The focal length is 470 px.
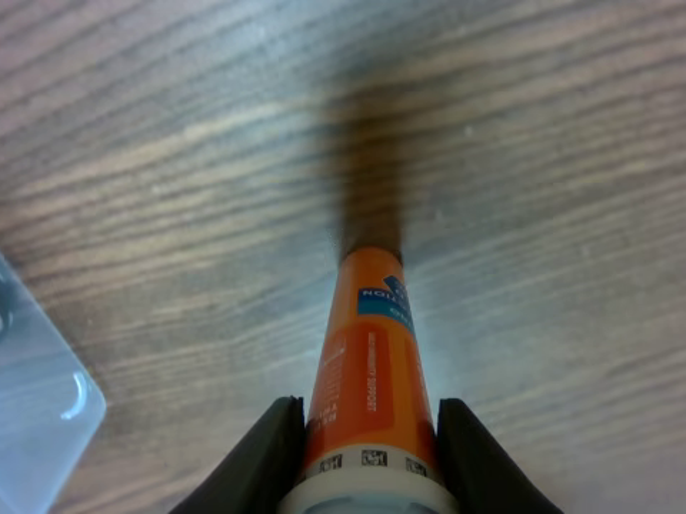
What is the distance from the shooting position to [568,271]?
0.647 ft

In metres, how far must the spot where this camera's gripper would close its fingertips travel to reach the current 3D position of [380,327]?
0.03

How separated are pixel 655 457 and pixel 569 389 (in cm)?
7.5

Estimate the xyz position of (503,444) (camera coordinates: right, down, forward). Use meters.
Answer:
(0.086, 0.100, 0.243)

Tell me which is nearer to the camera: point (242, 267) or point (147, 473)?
point (242, 267)

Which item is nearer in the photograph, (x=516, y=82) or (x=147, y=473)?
(x=516, y=82)

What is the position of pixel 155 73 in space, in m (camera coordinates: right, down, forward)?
(-0.068, -0.066, 0.170)

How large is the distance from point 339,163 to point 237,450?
129mm

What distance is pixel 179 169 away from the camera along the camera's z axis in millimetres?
185

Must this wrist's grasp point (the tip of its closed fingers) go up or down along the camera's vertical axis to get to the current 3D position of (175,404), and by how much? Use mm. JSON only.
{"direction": "down", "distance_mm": 41}

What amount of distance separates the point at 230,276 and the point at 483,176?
0.12m

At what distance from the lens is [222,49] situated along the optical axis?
0.17 meters

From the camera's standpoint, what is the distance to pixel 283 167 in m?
0.18

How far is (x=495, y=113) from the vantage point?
170 mm

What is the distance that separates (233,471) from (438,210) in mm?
143

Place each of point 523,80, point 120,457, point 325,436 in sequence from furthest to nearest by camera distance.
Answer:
point 120,457 → point 523,80 → point 325,436

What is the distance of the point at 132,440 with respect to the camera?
252 millimetres

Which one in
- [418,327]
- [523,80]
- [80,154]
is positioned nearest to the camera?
[523,80]

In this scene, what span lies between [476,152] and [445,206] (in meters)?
0.03

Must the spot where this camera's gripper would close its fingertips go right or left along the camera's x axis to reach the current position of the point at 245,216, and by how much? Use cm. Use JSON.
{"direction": "left", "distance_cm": 4.4}

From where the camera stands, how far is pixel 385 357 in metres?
0.10

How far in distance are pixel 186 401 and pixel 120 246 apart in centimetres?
8.8

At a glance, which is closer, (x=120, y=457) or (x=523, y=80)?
(x=523, y=80)

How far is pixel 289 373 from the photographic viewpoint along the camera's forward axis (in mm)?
228

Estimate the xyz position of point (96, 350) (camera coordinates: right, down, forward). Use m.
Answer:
(-0.117, 0.045, 0.226)

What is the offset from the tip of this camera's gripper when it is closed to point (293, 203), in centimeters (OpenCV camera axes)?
(-2.4, -5.6, 9.4)

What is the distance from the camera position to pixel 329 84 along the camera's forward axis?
0.552 ft
